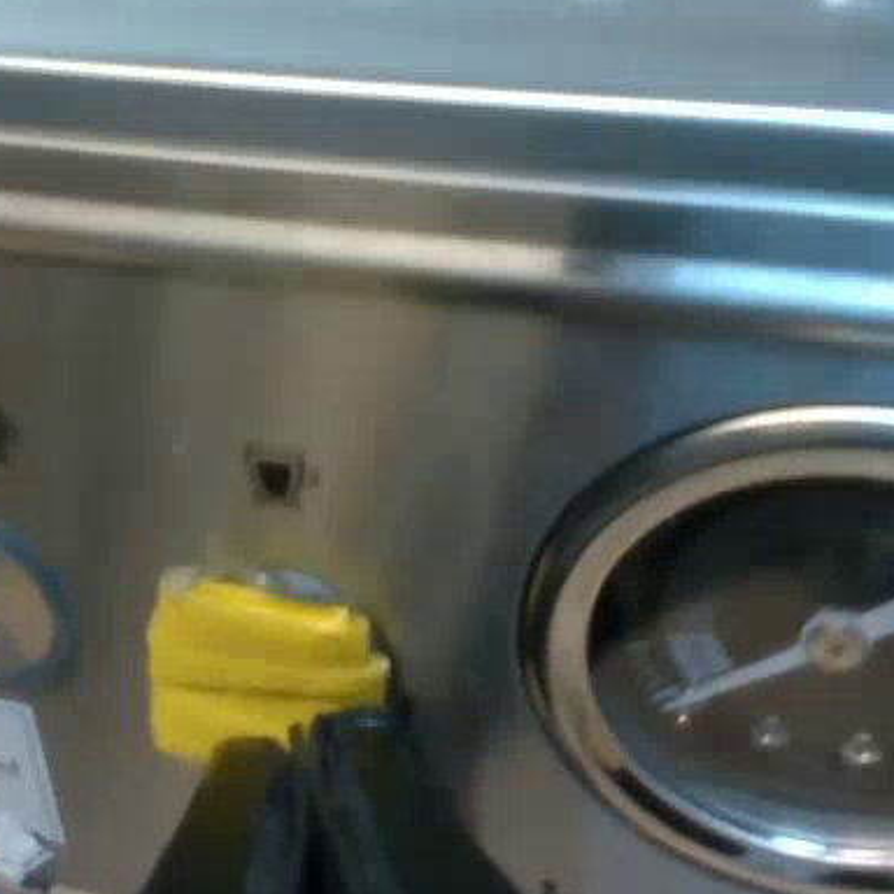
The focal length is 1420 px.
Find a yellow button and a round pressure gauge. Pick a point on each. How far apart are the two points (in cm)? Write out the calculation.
Yellow button: at (257, 660), depth ≈ 12.3 cm
Round pressure gauge: at (802, 641), depth ≈ 11.5 cm
Difference in the image plane ≈ 4.4 cm
Depth difference = 12.3 − 11.5 = 0.8 cm
Total distance = √(difference in the image plane² + depth difference²) = √(4.4² + 0.8²) = 4.5 cm
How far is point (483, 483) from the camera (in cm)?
11.4
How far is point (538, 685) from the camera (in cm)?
12.3
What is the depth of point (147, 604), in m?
0.129
